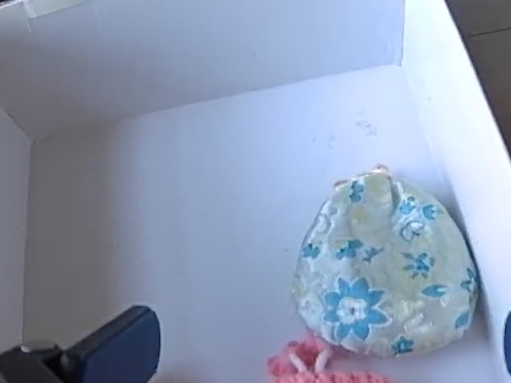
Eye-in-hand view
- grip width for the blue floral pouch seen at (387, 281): 9 cm
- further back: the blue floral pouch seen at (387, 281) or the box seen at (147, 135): the box
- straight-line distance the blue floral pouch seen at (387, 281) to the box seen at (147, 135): 18 cm
